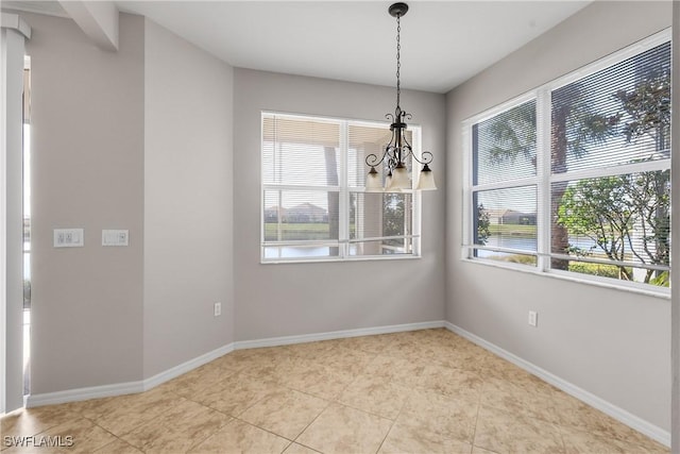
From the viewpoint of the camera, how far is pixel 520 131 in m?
3.00

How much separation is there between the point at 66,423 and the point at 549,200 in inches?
148

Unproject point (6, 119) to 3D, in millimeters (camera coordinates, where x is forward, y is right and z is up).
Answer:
(2164, -2174, 701)

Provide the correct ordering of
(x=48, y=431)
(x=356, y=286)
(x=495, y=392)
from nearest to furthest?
(x=48, y=431) < (x=495, y=392) < (x=356, y=286)

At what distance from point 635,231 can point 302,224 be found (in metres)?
2.69

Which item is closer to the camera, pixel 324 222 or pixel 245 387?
pixel 245 387

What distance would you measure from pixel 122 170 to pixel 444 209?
3237mm

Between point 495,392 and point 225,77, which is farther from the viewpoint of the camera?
point 225,77

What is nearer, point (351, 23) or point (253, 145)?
point (351, 23)

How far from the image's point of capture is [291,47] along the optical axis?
2867 mm

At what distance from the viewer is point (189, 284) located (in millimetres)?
2848

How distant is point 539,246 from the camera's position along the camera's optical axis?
2.78 metres

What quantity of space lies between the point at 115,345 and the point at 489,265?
129 inches

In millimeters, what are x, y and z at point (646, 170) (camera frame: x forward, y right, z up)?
(2002, 1851, 340)

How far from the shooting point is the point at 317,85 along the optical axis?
3490 millimetres

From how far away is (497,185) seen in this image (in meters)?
3.25

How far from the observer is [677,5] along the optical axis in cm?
33

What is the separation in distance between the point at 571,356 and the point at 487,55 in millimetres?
2606

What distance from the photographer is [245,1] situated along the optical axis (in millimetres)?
2279

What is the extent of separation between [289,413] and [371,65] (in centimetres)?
304

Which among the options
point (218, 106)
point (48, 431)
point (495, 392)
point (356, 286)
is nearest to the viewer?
point (48, 431)

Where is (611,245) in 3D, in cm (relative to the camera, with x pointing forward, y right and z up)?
(223, 183, -12)

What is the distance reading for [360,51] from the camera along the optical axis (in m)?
2.94
